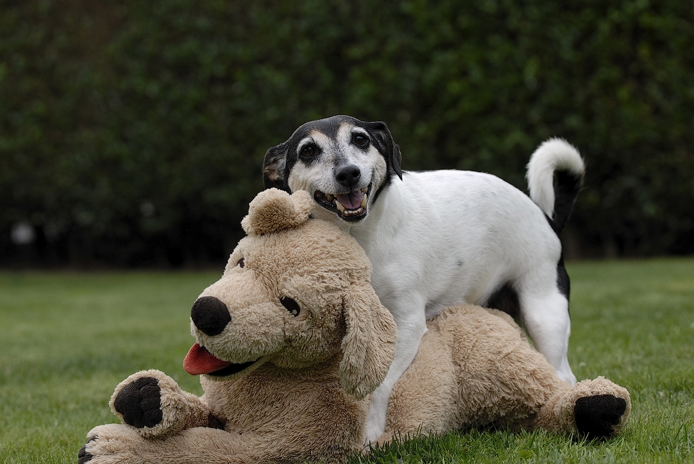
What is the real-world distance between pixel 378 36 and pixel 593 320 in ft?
18.1

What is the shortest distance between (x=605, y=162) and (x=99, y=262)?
8.37m

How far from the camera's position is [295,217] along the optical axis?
2.28m

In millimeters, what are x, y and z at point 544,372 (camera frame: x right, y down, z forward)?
(715, 508, 2561)

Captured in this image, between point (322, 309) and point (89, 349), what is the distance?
3.88 meters

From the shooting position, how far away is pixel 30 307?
8234 mm

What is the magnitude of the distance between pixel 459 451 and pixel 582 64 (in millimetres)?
7509

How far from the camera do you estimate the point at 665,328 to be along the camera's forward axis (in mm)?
4426

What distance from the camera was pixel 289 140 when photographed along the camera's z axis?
9.87ft

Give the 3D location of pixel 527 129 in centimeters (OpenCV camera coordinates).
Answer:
(232, -131, 908)

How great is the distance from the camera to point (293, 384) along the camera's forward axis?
2.27m

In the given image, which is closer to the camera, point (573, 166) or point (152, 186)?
point (573, 166)

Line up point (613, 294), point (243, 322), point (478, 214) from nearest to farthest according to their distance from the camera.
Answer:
1. point (243, 322)
2. point (478, 214)
3. point (613, 294)

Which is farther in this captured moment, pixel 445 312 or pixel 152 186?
pixel 152 186

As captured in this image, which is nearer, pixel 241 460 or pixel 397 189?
pixel 241 460

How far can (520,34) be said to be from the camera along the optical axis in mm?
8891

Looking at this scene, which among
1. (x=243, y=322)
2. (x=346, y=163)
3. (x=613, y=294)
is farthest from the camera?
(x=613, y=294)

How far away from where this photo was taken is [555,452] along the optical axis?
6.88 ft

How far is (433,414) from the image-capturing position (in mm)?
2496

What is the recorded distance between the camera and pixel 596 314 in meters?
5.45

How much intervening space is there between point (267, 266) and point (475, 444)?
0.91 metres

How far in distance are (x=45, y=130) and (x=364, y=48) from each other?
525 centimetres

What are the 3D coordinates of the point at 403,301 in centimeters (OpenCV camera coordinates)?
(22, 27, 272)
